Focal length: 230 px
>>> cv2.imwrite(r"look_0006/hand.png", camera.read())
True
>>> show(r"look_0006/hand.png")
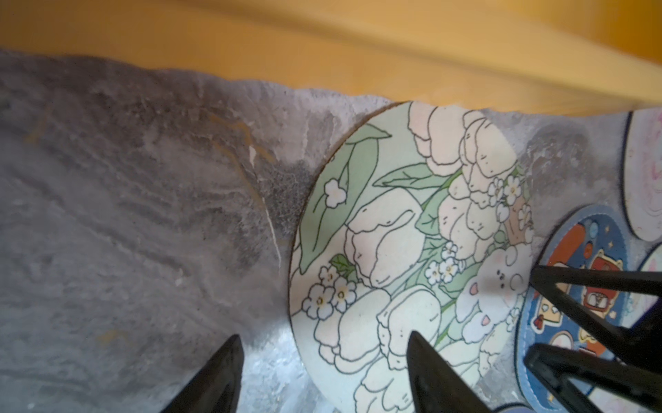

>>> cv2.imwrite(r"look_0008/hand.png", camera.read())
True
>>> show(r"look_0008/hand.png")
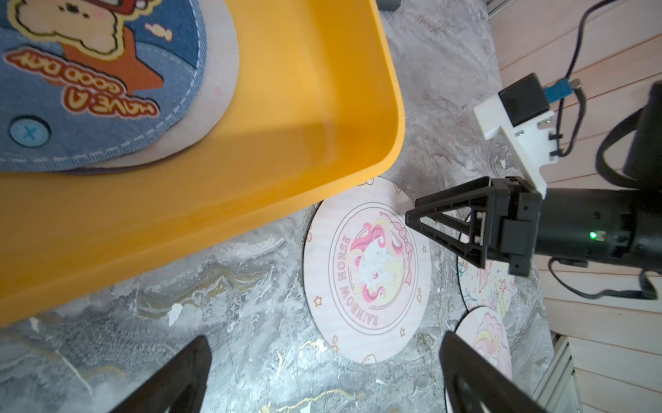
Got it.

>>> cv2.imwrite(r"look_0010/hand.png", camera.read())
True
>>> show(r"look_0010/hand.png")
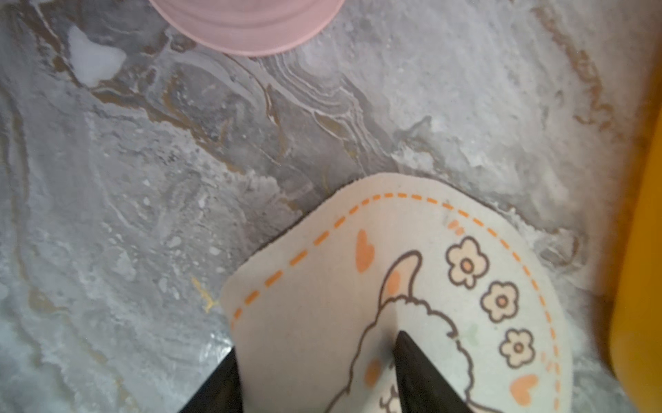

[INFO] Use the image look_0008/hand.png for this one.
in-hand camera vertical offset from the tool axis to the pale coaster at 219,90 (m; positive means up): +0.08
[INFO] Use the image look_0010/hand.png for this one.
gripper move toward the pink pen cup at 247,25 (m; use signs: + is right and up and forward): (-0.03, +0.11, +0.04)
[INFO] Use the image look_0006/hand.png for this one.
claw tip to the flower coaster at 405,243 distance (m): 0.06
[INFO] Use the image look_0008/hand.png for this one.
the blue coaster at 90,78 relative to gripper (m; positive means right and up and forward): (-0.13, +0.09, +0.08)
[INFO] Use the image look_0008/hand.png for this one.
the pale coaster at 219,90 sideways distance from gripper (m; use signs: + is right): -0.08
